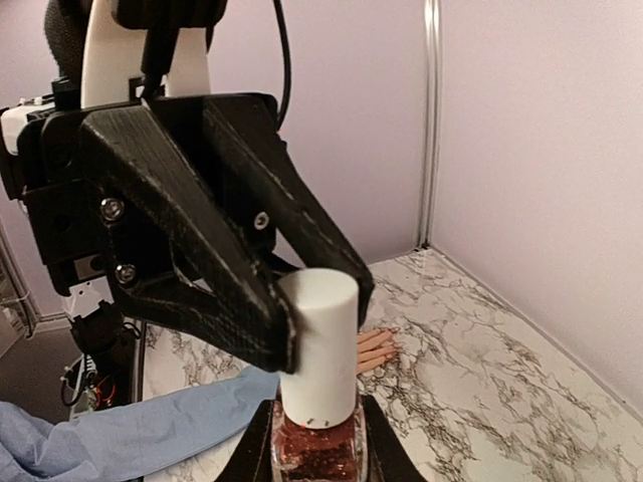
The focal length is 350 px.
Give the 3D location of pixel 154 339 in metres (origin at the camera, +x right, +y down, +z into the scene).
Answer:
(-0.304, 0.194, 0.603)

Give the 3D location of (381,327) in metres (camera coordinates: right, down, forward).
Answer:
(0.123, 0.158, 0.597)

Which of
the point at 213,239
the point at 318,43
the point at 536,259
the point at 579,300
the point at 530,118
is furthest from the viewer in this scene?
the point at 318,43

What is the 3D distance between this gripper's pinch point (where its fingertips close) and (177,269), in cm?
6.0

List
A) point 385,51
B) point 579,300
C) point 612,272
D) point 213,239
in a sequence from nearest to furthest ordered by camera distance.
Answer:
point 213,239, point 612,272, point 579,300, point 385,51

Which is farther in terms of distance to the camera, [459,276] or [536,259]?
[459,276]

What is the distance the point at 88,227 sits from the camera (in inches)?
3.93

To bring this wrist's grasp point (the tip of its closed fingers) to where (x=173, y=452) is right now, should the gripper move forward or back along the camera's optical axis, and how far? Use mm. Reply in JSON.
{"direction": "forward", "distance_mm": 273}

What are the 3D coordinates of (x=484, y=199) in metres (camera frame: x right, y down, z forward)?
(0.376, -0.086, 0.691)

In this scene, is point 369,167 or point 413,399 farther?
point 369,167

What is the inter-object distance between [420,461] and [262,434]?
41.1 centimetres

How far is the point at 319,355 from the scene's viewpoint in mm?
61

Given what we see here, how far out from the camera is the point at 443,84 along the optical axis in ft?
2.41

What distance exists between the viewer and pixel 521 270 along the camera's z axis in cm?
61.4

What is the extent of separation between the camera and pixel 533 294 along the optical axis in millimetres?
587

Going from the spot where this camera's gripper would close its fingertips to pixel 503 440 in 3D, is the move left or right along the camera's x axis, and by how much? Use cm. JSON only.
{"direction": "right", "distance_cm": 26.4}

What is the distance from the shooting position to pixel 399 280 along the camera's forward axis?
74.8cm

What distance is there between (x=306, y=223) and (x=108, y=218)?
57 millimetres

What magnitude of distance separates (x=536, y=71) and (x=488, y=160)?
220 mm

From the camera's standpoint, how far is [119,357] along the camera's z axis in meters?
0.50

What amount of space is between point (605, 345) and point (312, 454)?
636 millimetres

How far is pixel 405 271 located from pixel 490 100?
424mm

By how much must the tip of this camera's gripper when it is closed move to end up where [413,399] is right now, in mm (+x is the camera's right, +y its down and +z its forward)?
(149, 187, 371)

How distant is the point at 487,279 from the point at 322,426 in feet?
2.50

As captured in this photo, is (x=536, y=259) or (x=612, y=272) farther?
(x=536, y=259)

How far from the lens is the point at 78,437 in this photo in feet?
1.06

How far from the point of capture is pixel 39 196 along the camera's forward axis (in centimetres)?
8.4
